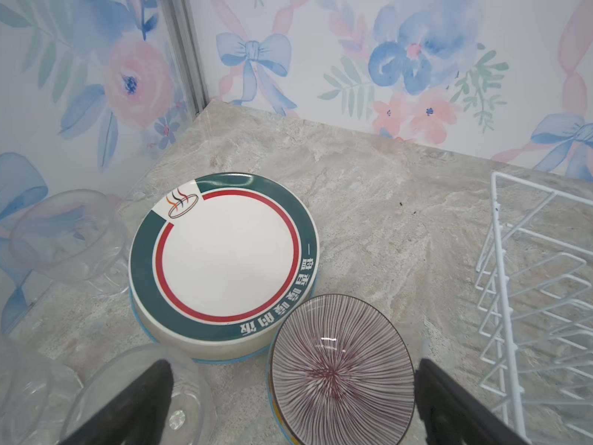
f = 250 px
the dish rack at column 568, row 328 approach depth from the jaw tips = 5.9 in
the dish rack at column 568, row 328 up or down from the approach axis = down
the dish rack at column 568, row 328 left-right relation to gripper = right
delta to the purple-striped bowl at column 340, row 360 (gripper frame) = right by 1.9 in, down by 5.0 in and forward by 4.0 in
